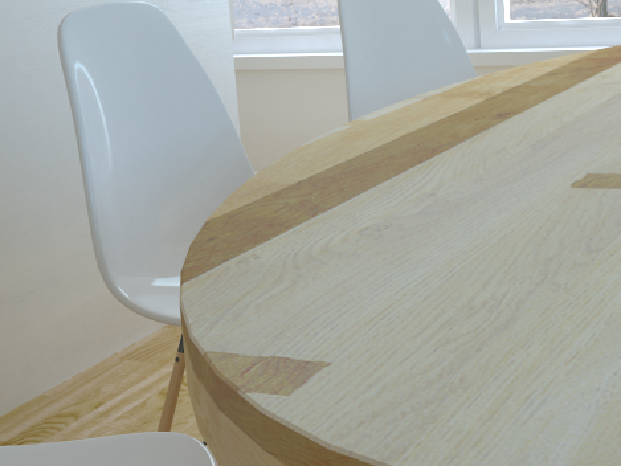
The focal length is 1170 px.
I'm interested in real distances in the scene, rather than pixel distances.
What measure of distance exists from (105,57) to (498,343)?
1.23 m

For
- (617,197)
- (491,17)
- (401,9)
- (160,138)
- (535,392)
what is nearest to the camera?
(535,392)

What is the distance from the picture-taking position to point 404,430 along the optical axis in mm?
615

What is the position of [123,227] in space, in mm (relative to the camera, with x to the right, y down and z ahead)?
(-272, -11, 1768)

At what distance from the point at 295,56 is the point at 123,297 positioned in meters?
2.82

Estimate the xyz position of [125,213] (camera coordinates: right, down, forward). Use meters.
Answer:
(-0.27, -0.03, 1.78)

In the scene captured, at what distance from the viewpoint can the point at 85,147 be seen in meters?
1.71

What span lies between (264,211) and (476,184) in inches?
8.3

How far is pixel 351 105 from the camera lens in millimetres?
2356

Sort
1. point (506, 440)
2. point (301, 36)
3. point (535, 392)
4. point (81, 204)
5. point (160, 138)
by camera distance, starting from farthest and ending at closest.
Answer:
point (301, 36) > point (81, 204) > point (160, 138) > point (535, 392) > point (506, 440)

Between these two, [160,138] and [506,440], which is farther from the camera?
[160,138]

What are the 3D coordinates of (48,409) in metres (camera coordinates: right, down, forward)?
(-0.56, 0.38, 2.70)

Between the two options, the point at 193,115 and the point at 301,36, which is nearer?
the point at 193,115

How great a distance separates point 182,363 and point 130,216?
0.75 ft

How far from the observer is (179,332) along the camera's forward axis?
3115 millimetres

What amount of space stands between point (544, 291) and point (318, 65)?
3622 mm

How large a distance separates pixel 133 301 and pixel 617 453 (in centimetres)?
120

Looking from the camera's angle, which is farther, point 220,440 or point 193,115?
point 193,115

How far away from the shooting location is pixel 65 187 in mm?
2810

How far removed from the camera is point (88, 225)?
2.89 meters

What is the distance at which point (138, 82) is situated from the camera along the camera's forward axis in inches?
74.0

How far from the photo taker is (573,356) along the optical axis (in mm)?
687

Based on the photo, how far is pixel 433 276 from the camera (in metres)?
0.87
